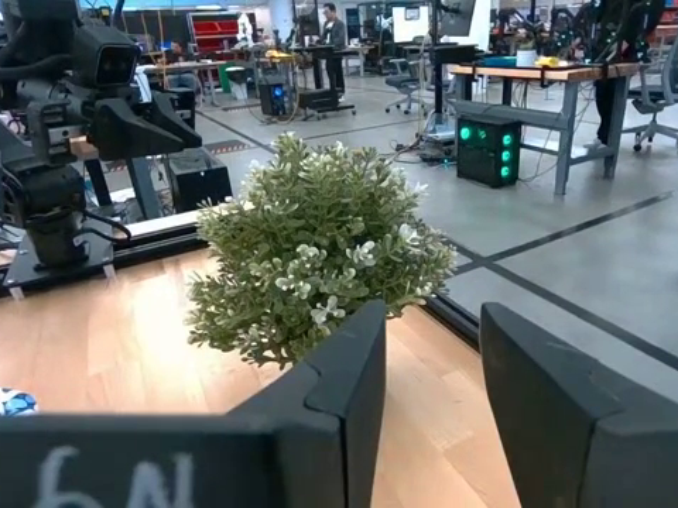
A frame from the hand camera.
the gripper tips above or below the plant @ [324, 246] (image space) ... below
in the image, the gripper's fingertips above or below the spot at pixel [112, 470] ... above
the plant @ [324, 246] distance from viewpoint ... 0.29 metres
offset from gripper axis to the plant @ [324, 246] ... 0.05 metres left / 0.04 metres down
